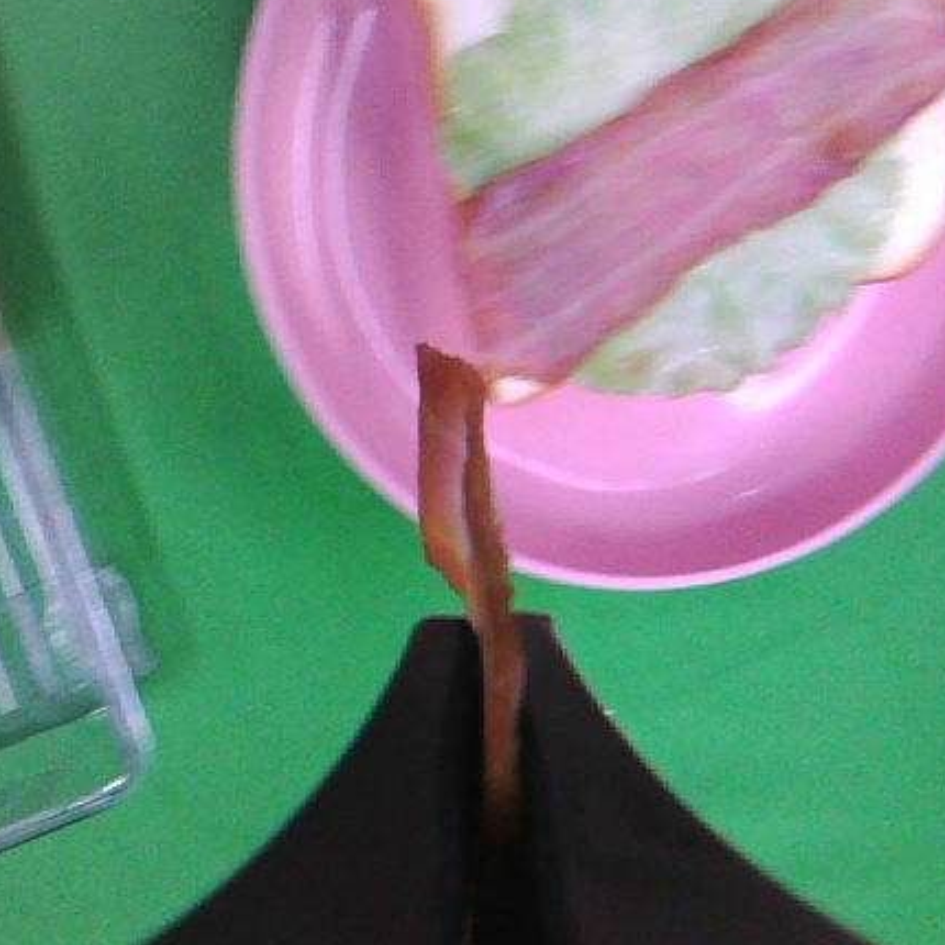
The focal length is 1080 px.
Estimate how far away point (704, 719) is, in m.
0.316
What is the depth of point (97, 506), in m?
0.279
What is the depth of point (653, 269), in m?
0.264
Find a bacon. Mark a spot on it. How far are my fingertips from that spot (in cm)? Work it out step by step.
Where the fingertips would meet: pixel (473, 693), depth ≈ 12.1 cm
Bacon: pixel (574, 242), depth ≈ 26.0 cm
Forward = object depth - fingertip depth = 26.0 - 12.1 = 13.9 cm
Right of the fingertips ≈ 2.4 cm
Down from the fingertips ≈ -7.2 cm
Distance = sqrt(forward^2 + right^2 + down^2) = sqrt(13.9^2 + 2.4^2 + (-7.2)^2) = 15.8 cm
